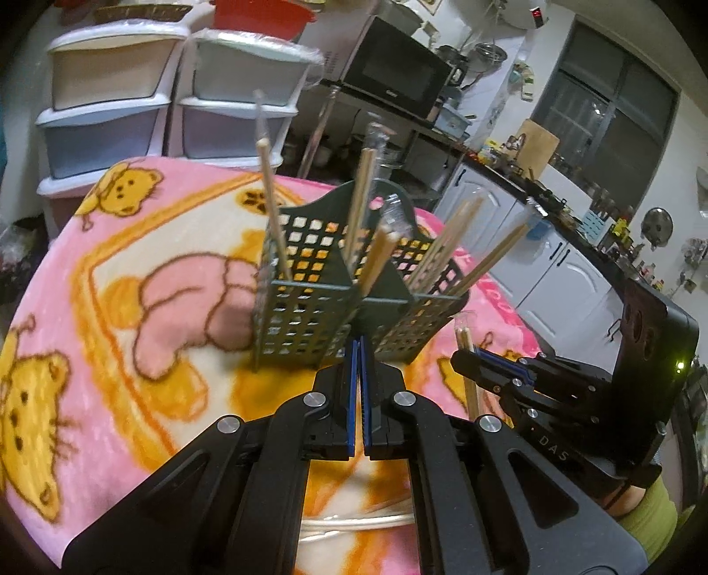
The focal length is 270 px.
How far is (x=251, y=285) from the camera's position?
29.2 centimetres

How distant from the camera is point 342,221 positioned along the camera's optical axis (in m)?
0.228

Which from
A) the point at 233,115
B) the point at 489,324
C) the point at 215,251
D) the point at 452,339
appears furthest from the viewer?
the point at 233,115

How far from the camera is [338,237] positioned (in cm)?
23.5

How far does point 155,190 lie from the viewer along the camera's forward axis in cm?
34.9

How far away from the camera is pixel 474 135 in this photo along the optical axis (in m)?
1.637

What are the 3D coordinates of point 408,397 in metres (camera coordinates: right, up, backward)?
(0.017, -0.036, -0.078)

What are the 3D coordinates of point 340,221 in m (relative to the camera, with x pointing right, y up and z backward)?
(-0.011, 0.051, -0.228)

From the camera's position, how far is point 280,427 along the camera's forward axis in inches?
2.58

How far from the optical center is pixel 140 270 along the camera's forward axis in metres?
0.238

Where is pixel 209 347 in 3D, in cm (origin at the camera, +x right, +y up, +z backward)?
(-12.9, -6.0, -21.8)

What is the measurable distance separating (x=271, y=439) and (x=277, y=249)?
0.431 feet

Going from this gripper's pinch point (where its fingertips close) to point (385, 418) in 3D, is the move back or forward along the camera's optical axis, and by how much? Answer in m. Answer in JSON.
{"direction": "back", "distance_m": 0.056}

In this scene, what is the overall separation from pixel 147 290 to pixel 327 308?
0.200m

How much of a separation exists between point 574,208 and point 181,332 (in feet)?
7.561

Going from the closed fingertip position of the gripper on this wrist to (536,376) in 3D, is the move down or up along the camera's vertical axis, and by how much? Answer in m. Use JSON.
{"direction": "down", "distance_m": 0.032}

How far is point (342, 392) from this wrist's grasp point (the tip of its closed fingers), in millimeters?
46

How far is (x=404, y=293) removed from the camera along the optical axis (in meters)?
0.220

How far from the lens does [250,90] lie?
19.98 inches

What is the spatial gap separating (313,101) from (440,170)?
0.973 metres

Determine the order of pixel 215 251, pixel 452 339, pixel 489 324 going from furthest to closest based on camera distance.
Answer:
pixel 489 324, pixel 452 339, pixel 215 251

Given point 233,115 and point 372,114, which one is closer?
point 233,115

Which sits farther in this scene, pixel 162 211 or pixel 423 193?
pixel 423 193

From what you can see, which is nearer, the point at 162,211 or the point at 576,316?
the point at 162,211

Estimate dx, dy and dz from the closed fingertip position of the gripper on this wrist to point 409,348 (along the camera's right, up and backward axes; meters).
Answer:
(0.060, -0.037, -0.152)

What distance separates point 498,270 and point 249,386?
5.605ft

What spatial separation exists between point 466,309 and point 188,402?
410 mm
